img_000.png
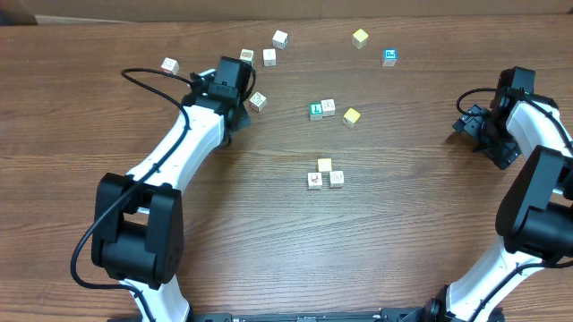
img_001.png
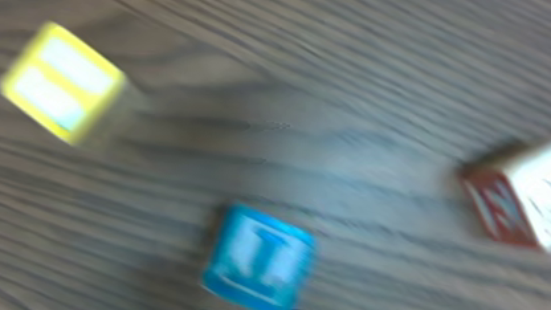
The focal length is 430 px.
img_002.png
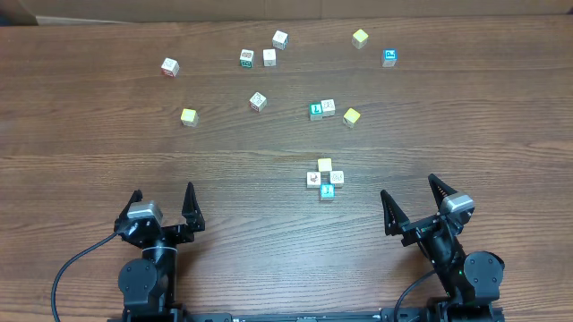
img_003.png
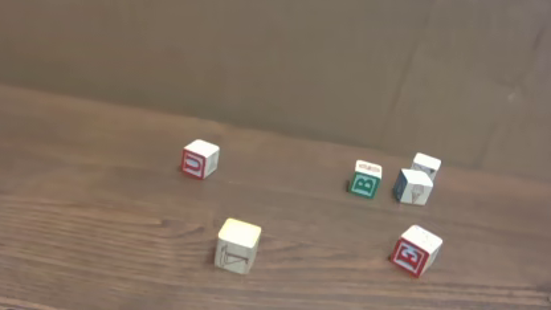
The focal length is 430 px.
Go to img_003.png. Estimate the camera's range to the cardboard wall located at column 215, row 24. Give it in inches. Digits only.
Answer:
23.2
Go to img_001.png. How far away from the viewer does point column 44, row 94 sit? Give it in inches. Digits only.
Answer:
5.4
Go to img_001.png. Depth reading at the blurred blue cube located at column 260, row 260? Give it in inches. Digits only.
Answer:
5.6
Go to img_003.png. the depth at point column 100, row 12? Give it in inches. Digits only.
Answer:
23.4
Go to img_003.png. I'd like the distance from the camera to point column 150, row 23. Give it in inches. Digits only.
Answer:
23.4
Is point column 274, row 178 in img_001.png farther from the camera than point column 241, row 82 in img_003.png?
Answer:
No.
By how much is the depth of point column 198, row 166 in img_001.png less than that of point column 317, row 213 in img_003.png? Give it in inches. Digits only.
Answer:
11.2
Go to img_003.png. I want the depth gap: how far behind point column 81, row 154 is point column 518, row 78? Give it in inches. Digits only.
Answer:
4.9
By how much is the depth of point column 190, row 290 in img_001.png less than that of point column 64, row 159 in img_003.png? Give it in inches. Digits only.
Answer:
11.3
